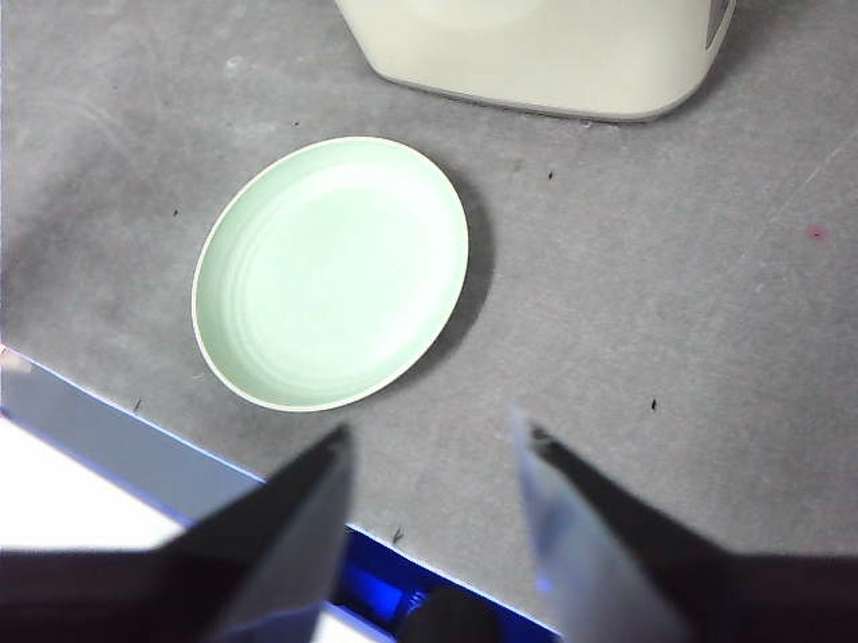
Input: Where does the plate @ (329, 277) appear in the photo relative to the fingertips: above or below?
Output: Above
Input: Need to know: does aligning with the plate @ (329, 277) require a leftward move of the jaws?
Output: Yes
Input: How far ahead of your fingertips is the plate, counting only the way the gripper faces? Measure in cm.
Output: 28.0
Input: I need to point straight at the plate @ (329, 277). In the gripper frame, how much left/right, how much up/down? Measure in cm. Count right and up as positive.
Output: [-7.5, -5.0]
